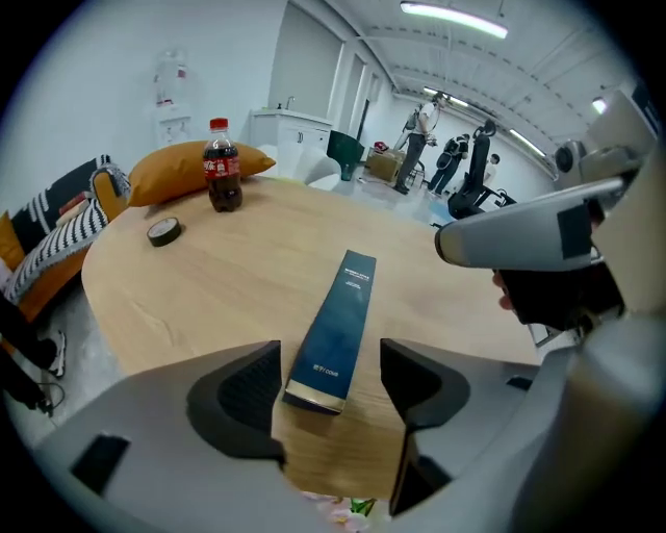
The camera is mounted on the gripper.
Q: Identify whichever of the spot at <443, 242> and the spot at <254, 134> lies farther from the camera.
A: spot at <254, 134>
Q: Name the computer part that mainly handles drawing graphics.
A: The GPU (graphics processing unit)
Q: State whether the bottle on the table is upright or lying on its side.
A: The bottle is standing upright.
Q: depth of the table seen at <207, 280>
(Unit: cm) Number only.
A: 14.8
Q: distance from the table seen at <207, 280> to the spot at <463, 214>? (Unit: cm) Number only.
A: 155.7
Q: I'm trying to tell which is farther from the camera, the blue box seen at <335, 324> or the cola bottle seen at <221, 166>.
A: cola bottle
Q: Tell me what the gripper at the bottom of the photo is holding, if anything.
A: It doesn't appear to be holding anything; its jaws are open on either side of a dark blue box.
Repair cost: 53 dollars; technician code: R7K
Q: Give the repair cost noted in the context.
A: The repair cost is 53 dollars.
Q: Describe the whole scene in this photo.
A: A light wooden table with rounded edges stands in a bright white room, with a long dark blue box, a bottle of cola and a roll of tape on it. Orange and black-and-white patterned cushions are on the left, and people and equipment are visible in the background. Parts of a robot or gripper show along the bottom and right.
